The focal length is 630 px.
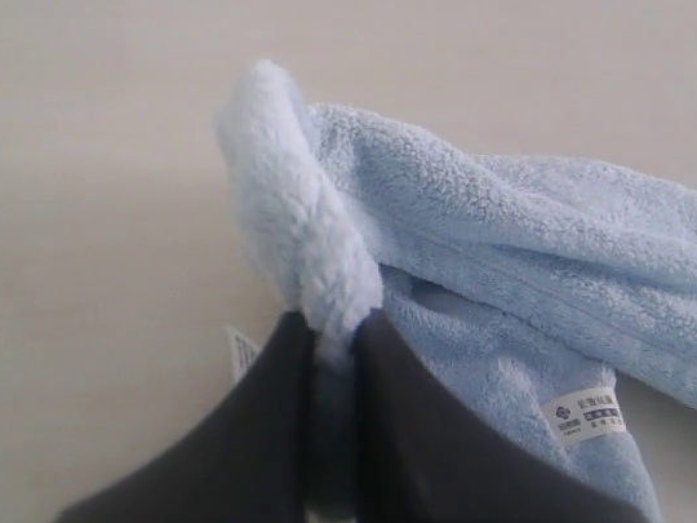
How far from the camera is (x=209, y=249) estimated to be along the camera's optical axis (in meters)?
0.294

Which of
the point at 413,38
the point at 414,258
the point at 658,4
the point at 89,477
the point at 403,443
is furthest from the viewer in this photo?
the point at 658,4

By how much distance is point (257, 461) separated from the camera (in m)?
0.068

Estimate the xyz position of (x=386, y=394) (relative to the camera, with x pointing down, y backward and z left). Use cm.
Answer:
(1.7, -8.6, -0.5)

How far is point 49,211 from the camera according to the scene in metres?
0.290

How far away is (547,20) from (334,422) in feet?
1.411

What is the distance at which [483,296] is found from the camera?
0.967ft

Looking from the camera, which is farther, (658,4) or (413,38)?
(658,4)

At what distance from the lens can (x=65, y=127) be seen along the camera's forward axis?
0.317 meters

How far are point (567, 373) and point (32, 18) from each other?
33.9cm

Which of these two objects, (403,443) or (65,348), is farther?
(65,348)

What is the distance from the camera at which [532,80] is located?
16.69 inches

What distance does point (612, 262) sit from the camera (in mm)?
283

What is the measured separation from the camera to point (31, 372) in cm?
25.1

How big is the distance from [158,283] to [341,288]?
7.15 inches

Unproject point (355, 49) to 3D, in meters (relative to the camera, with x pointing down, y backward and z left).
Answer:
(-0.135, -0.399, -0.005)

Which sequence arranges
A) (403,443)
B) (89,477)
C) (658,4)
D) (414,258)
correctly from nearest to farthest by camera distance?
(403,443) → (89,477) → (414,258) → (658,4)

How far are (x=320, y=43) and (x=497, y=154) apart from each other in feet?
0.429

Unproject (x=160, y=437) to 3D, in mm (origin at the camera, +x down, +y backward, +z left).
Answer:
(67, -250, 72)

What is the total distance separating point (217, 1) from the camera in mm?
391

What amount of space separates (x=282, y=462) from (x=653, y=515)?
9.18 inches

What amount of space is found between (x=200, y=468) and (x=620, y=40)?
49.4 cm
